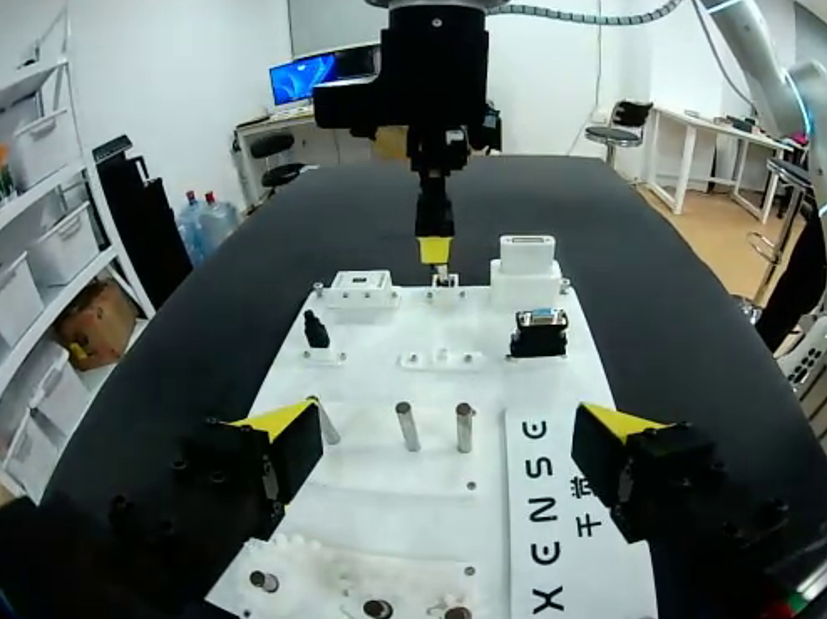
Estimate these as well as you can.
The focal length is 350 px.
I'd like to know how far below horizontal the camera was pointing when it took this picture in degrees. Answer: Around 38 degrees.
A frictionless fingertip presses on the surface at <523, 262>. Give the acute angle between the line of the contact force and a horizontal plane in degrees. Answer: Around 7 degrees.
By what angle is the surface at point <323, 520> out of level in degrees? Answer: Around 0 degrees.
